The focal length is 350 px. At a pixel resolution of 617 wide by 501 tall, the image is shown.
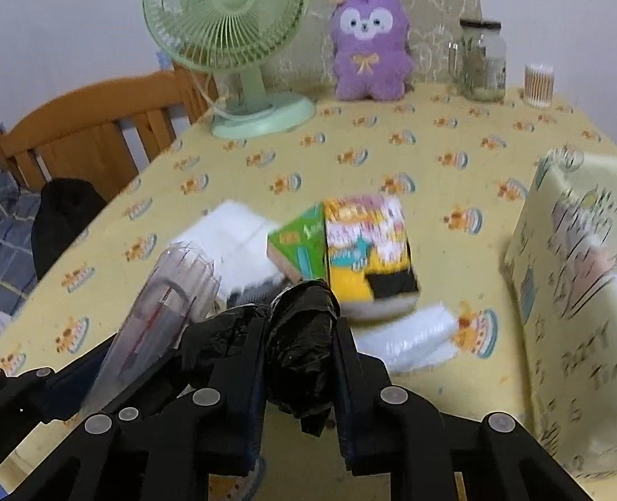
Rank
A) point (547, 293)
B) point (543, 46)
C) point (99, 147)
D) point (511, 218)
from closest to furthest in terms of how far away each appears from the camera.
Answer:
1. point (547, 293)
2. point (511, 218)
3. point (543, 46)
4. point (99, 147)

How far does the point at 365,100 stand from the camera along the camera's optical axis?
1.830 feet

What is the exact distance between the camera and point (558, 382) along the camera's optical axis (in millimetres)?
119

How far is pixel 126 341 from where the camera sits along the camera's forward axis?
0.135 m

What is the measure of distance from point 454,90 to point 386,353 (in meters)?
0.561

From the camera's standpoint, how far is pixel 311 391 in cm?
10.2

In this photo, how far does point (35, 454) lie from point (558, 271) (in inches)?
12.81

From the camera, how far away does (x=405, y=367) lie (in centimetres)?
18.5

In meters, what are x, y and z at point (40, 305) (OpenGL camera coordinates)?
(-0.266, -0.057, -0.276)

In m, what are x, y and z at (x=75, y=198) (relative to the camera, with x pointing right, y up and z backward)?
(-0.562, 0.122, -0.716)

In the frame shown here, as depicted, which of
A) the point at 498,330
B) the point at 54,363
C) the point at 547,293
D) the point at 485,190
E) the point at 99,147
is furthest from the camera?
the point at 99,147

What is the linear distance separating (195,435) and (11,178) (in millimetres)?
1347

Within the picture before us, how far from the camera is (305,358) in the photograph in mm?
98

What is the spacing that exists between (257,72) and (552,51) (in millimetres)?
576

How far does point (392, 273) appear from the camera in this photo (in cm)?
19.3

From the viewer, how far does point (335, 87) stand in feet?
2.038

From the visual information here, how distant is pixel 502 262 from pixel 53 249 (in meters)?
0.833

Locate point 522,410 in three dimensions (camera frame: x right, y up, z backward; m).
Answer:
(0.117, -0.088, -0.153)

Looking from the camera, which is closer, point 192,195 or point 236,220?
point 236,220

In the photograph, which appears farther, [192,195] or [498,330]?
[192,195]

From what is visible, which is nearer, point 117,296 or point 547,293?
point 547,293

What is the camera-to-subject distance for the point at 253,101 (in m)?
0.522

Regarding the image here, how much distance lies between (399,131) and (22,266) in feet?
2.908
